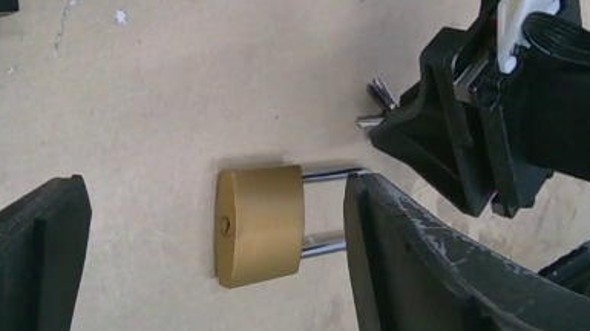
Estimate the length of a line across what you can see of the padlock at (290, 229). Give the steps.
Real size ≈ 5.4 cm
Edge pixels: (290, 166), (290, 273)
Size in pixels = 273 - 166 = 107 px
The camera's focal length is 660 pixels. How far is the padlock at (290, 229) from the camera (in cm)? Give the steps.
Distance = focal length * real size / size in pixels = 660 * 5.4 / 107 = 33.3 cm
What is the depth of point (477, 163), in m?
0.30
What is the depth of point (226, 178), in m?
0.32
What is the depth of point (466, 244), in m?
0.10
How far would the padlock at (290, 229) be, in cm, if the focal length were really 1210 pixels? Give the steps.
Distance = focal length * real size / size in pixels = 1210 * 5.4 / 107 = 61.1 cm
